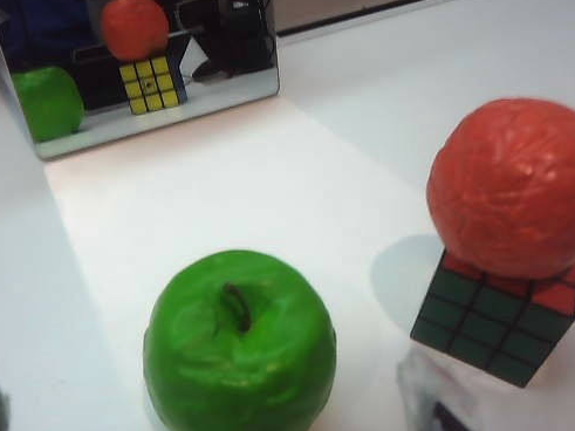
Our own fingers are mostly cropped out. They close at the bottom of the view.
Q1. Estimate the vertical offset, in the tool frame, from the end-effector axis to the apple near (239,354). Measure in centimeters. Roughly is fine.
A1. Down by 6 cm

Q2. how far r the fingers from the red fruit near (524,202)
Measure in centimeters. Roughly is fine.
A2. About 15 cm

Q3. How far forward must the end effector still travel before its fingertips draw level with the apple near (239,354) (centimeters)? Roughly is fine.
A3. About 8 cm

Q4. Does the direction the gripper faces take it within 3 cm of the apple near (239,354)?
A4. No

